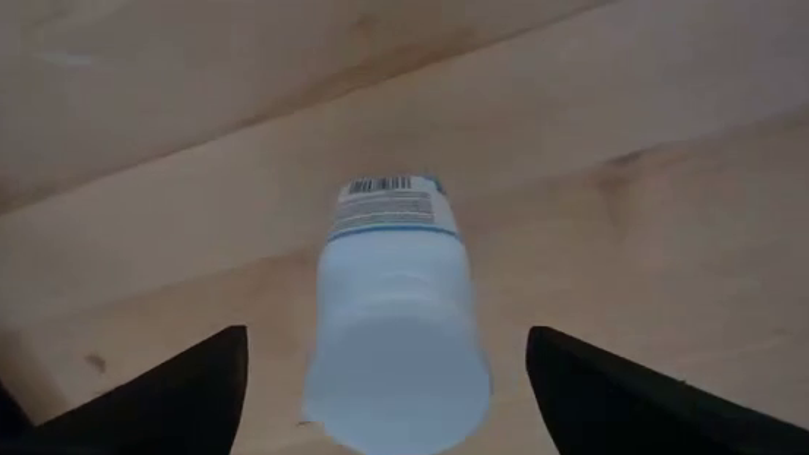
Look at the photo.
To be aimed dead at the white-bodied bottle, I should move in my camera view up.
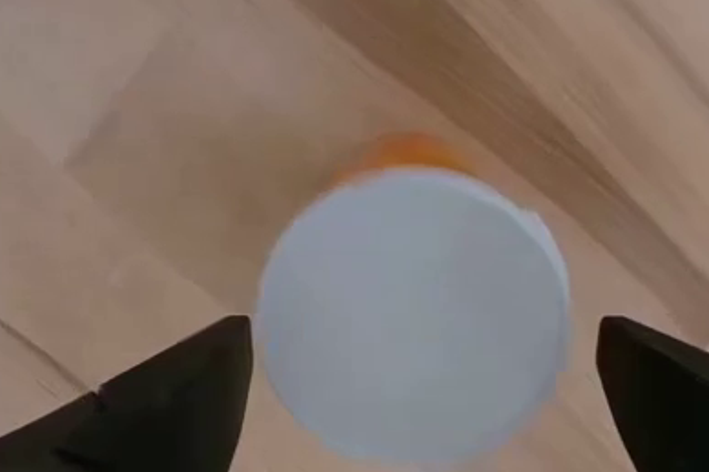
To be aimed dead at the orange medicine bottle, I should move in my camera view up.
